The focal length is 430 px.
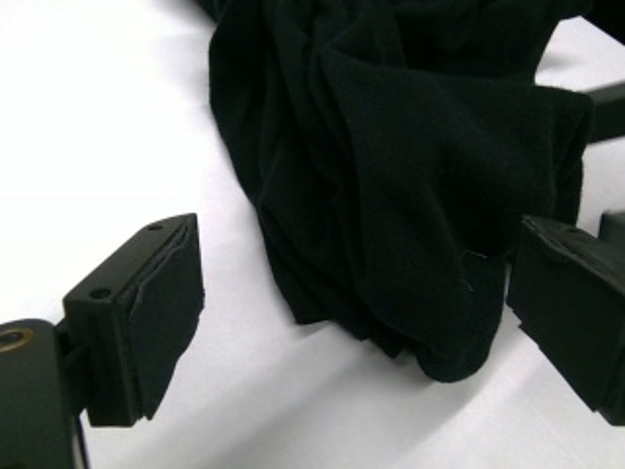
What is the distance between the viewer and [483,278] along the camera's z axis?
0.135m

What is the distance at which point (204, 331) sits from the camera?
0.140 metres

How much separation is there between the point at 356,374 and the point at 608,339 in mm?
89

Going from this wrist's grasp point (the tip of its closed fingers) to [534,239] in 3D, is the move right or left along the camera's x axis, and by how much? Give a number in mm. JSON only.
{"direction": "right", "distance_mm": 34}

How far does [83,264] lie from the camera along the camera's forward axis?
14.4 cm

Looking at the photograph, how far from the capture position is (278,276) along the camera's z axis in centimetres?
15.7

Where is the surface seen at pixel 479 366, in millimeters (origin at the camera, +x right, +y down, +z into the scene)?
(57, 45, 142)

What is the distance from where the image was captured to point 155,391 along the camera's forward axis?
7.5cm

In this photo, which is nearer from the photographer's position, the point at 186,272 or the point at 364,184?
the point at 186,272

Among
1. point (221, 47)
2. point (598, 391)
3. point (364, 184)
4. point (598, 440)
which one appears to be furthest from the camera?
point (221, 47)

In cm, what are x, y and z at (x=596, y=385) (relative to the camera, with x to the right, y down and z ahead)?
(4.9, 2.6, 7.0)

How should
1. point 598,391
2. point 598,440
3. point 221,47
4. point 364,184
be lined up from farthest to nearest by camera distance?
1. point 221,47
2. point 598,440
3. point 364,184
4. point 598,391

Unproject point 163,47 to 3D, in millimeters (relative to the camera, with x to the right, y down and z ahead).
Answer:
(-77, -97, 222)

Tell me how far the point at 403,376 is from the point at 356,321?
0.99 inches

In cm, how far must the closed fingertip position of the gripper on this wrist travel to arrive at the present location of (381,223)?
1.9

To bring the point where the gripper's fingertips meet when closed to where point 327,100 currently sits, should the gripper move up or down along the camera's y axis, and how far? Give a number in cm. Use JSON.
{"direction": "up", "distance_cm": 4.8}

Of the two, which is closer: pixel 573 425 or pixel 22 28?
pixel 573 425

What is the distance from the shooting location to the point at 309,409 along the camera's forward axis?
13.4cm

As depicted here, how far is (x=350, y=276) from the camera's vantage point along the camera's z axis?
148mm

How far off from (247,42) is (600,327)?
0.174m

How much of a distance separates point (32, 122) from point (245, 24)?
0.096m

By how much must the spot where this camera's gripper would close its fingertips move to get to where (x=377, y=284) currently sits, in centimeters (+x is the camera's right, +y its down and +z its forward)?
(0.6, 1.3, 1.7)

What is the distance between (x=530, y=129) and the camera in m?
0.132

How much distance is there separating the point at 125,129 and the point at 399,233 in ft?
0.417

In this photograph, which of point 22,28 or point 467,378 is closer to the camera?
point 467,378

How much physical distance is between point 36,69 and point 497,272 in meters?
0.209

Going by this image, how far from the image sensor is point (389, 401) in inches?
5.58
